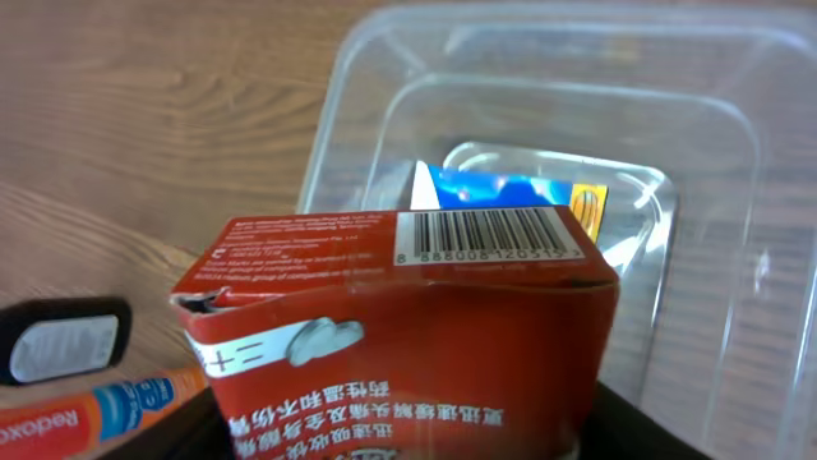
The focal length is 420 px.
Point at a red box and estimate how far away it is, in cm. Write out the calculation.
Location: (398, 331)
Opposite edges: (187, 332), (608, 332)
Size in pixels = 608 − 187 = 421 px
True size ≈ 6.3 cm
Depth = focal length × true size / size in pixels = 420 × 6.3 / 421 = 6.3 cm
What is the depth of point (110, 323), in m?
0.279
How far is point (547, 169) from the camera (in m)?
0.200
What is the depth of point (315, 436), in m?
0.070
